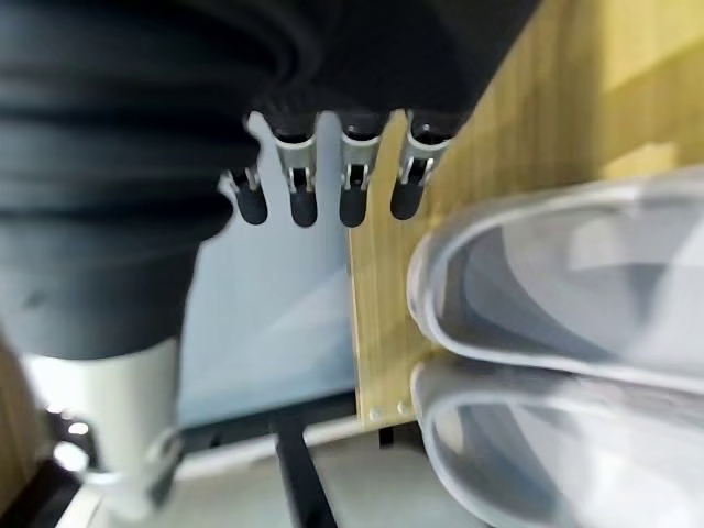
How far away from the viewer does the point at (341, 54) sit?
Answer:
Approximately 5.8cm.
